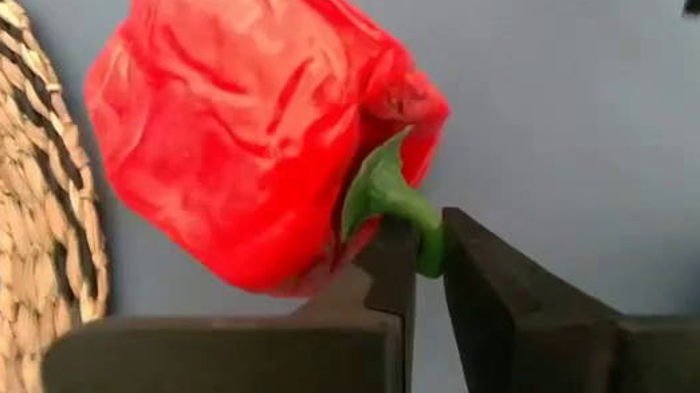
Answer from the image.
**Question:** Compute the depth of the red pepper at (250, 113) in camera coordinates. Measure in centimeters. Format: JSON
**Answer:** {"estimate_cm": 8.6}

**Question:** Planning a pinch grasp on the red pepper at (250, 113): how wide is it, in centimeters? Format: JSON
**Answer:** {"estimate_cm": 8.7}

